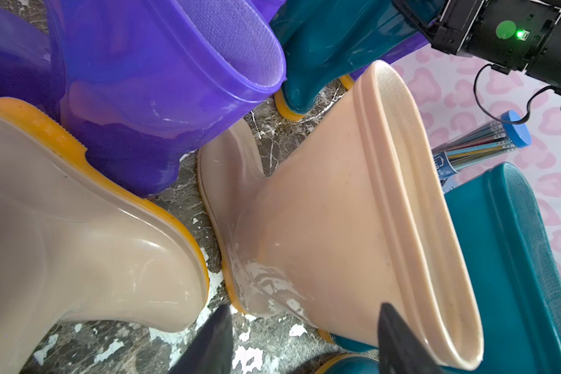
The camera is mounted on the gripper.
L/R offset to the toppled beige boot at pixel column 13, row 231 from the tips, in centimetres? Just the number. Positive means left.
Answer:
16.7
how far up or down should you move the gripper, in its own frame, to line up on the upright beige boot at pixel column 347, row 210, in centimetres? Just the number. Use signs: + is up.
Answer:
-2.2
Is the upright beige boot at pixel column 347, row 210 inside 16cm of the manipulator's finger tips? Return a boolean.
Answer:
true
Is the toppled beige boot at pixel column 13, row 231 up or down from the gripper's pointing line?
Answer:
down
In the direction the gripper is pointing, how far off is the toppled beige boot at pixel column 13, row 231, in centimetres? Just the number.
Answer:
6.6
